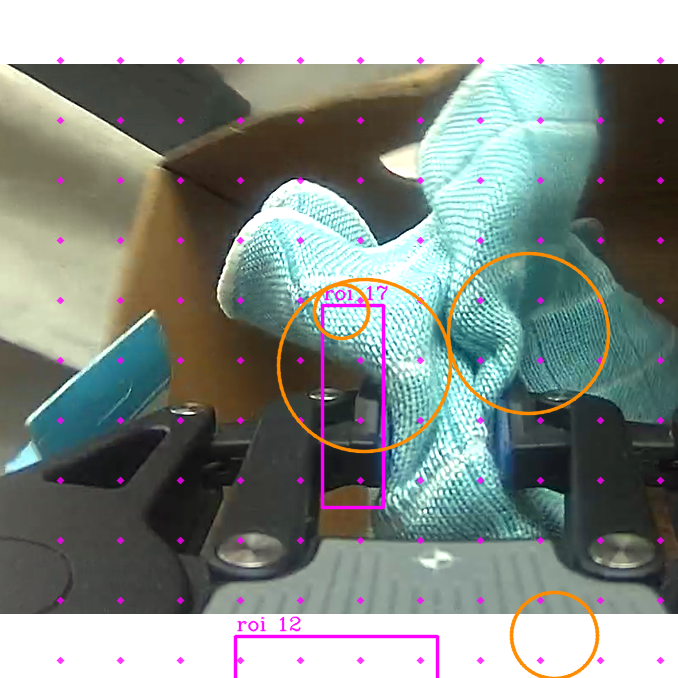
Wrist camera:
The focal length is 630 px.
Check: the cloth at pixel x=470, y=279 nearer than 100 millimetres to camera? no
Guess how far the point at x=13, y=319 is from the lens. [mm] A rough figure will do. It's 626 millimetres away.
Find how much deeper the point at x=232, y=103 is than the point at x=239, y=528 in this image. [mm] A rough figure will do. Roughly 1118 millimetres.
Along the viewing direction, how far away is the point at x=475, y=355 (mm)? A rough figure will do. It's about 127 millimetres away.
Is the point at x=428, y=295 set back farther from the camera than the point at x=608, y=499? yes
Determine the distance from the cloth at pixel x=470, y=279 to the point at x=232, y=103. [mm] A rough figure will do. About 1184 millimetres apart.
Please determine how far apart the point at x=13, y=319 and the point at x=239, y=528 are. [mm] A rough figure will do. I'd say 649 millimetres.
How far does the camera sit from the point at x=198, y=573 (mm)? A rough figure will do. It's 69 millimetres away.
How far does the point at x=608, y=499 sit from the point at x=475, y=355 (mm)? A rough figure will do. My estimate is 56 millimetres.
